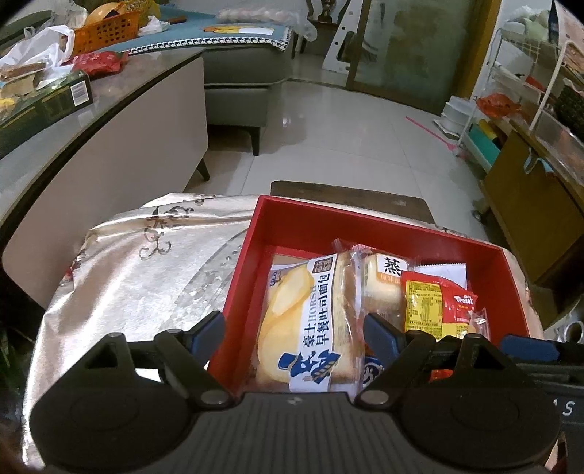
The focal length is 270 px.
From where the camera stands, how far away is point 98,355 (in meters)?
0.07

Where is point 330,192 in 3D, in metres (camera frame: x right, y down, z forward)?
(0.057, -0.097, 0.420)

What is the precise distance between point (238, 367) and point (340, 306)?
9.6 cm

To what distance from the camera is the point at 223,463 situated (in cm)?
3.8

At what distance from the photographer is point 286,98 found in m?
1.23

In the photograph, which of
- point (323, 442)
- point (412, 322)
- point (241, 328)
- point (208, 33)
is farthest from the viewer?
point (208, 33)

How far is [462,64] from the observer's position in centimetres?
115.1

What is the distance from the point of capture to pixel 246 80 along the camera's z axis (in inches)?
24.52

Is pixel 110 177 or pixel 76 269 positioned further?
pixel 110 177

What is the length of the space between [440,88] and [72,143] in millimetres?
1907

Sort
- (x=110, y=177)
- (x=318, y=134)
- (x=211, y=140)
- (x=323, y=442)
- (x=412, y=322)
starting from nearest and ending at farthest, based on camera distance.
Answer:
(x=323, y=442) → (x=412, y=322) → (x=110, y=177) → (x=211, y=140) → (x=318, y=134)

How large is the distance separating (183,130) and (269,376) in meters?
0.53

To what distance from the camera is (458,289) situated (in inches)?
8.31

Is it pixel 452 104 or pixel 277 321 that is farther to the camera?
pixel 452 104

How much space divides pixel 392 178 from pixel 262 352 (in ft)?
2.86

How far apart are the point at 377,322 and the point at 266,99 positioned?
2.416ft

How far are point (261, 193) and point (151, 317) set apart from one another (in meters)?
0.59

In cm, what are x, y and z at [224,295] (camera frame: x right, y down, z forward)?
(-6.7, 4.0, 25.5)

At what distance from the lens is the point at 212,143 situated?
34.73 inches

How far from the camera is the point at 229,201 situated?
1.065 feet

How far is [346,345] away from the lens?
174 millimetres

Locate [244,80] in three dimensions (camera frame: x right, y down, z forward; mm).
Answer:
(-135, -472, 620)
